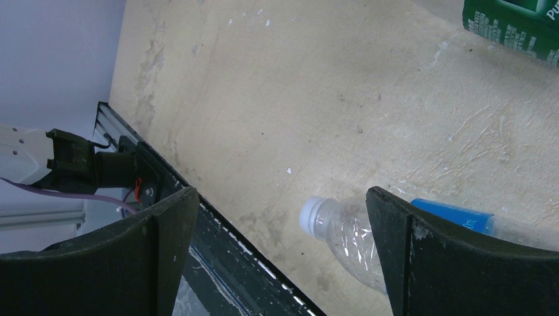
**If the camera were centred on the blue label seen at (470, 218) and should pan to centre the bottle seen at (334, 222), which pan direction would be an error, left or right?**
right

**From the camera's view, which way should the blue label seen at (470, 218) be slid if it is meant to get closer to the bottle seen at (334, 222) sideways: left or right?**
left

